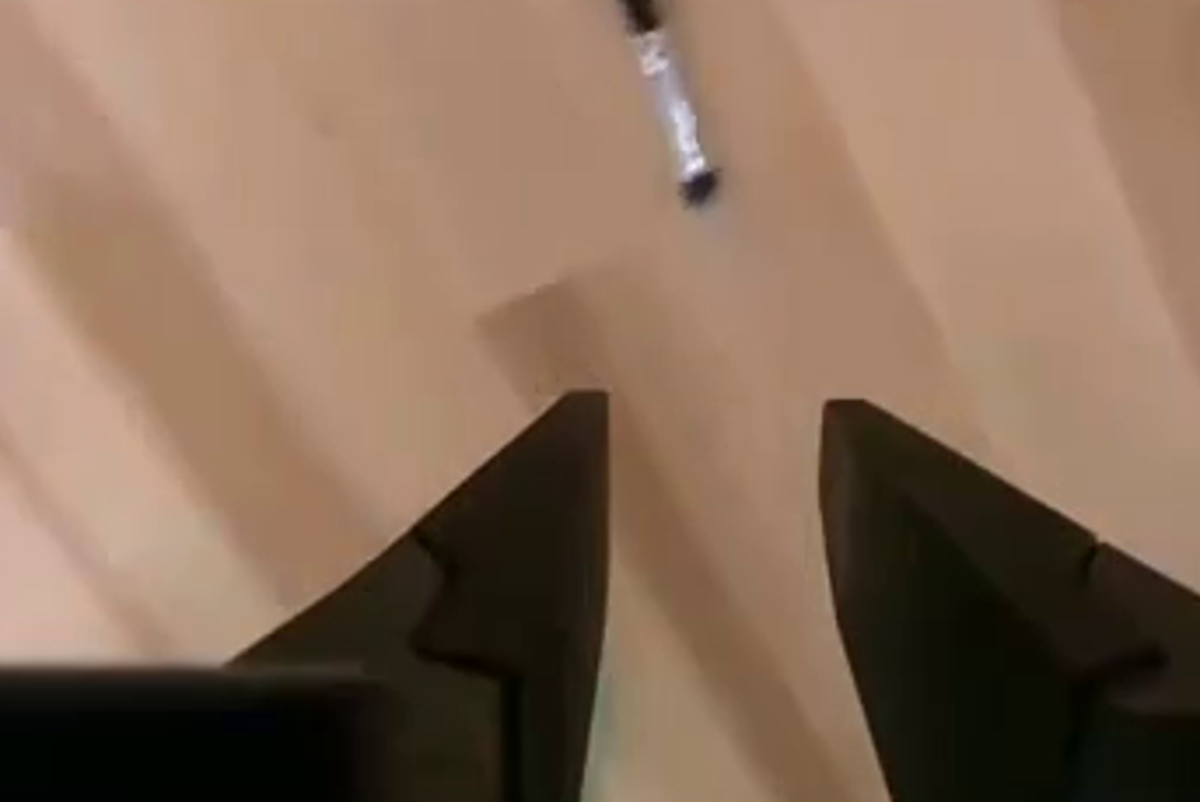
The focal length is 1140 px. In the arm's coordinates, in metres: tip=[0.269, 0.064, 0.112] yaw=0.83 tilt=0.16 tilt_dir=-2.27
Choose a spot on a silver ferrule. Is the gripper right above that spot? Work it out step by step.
Silver ferrule: at (655, 54)
Spot straight below the gripper: (765, 119)
Gap right in the picture ≈ -0.022 m
Gap up in the picture ≈ 0.012 m
Picture right, in the arm's axes = (cos(yaw), sin(yaw)) = (cos(0.83), sin(0.83)) = (0.675, 0.738)
Picture up, in the arm's axes = (-sin(yaw), cos(yaw)) = (-0.738, 0.675)
Move = gap right * picture right + gap up * picture up = -0.022 * (0.675, 0.738) + 0.012 * (-0.738, 0.675) = (-0.024, -0.008) m
Target = tip + move = (0.269, 0.064) + (-0.024, -0.008) = (0.245, 0.056) m
Distance to move = sqrt((-0.024)^2 + (-0.008)^2) = 0.025 m
Lined up (within 0.02 m)? 0.025 >= 0.02, so no
